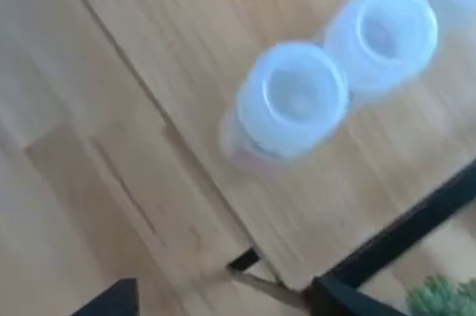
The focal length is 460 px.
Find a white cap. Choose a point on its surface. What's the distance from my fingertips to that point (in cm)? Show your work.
Where the fingertips would meet: at (233, 296), depth ≈ 10.9 cm
White cap: at (294, 95), depth ≈ 14.8 cm
Forward = object depth − fingertip depth = 14.8 − 10.9 = 3.9 cm
Right of the fingertips ≈ 2.4 cm
Down from the fingertips ≈ -5.8 cm
Total distance = √(forward² + right² + down²) = √(3.9² + 2.4² + (-5.8)²) = 7.4 cm
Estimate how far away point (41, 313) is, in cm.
32.7
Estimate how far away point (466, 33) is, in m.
0.211
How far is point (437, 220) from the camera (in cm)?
17.2
